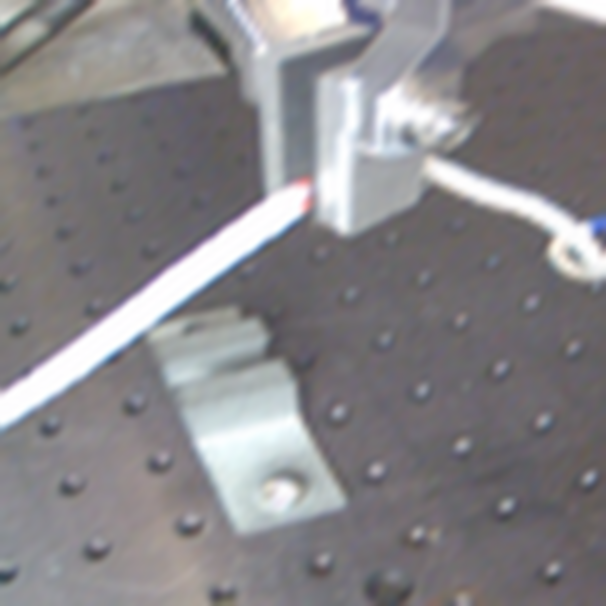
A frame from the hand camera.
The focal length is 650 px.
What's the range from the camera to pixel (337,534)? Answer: about 19.2cm
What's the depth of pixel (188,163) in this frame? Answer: about 30.8cm
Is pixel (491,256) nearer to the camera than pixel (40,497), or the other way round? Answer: pixel (40,497)
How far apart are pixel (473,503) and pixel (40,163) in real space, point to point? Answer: about 22.5cm
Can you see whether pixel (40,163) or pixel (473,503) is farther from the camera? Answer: pixel (40,163)
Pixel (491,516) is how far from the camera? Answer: about 19.5cm
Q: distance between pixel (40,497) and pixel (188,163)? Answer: about 17.1cm
